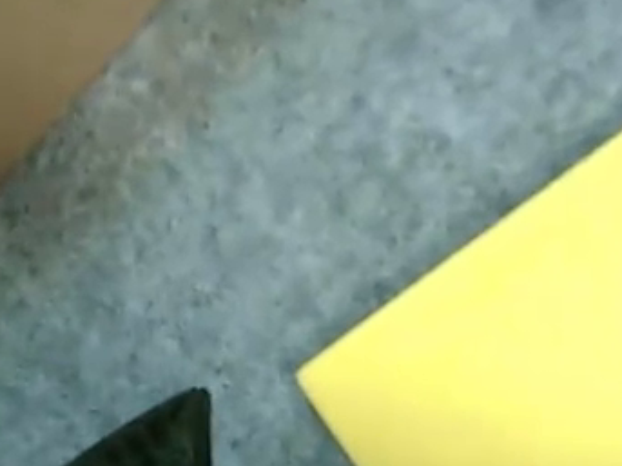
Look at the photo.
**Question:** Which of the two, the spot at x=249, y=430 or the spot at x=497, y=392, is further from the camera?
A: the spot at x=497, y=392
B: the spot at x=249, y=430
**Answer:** B

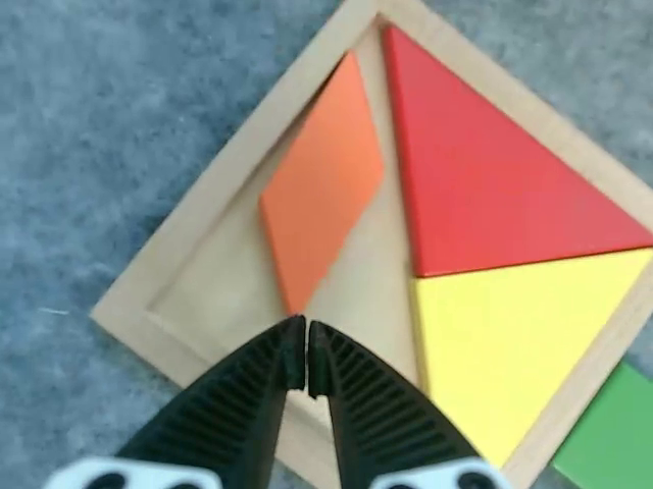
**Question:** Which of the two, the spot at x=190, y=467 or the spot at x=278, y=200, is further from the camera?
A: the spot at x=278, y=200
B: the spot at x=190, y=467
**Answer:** A

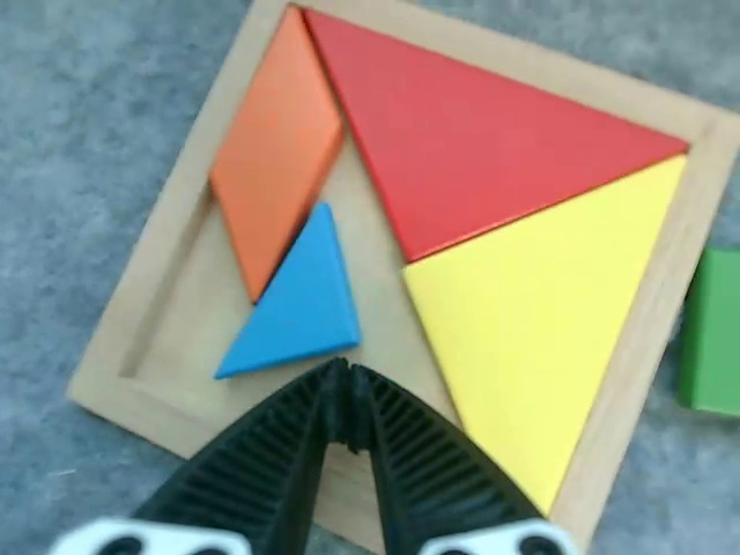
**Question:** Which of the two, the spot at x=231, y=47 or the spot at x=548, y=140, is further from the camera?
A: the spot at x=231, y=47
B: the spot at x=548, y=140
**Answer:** A

